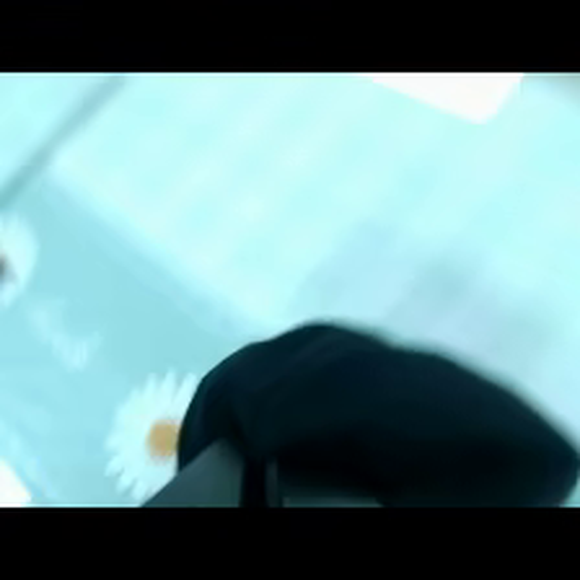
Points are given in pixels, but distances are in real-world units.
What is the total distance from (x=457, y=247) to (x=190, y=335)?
0.252m

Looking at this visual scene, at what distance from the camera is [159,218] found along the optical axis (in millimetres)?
630

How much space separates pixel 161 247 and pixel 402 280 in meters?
0.251

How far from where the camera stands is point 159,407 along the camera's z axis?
0.551 meters

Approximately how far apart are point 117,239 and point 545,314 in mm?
421

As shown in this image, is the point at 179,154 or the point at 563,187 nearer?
the point at 563,187

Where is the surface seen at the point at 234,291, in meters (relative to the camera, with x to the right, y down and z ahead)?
(-0.017, -0.030, 0.565)

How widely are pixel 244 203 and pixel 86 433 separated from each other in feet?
0.901

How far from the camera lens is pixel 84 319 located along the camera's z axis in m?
0.618

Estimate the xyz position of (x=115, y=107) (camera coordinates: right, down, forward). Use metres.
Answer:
(-0.163, -0.257, 0.711)

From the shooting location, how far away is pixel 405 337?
48.9cm

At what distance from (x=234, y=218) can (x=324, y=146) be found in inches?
4.48

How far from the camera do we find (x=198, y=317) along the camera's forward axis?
0.569 m

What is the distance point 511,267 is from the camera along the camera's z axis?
0.477 metres

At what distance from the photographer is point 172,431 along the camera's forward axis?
54.0 cm

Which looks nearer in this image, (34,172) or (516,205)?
(516,205)

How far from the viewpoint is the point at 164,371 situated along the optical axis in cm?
56.2

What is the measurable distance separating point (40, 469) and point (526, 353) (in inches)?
17.73

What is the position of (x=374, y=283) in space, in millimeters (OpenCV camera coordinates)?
(106, -34, 516)

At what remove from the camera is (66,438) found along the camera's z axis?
579 mm
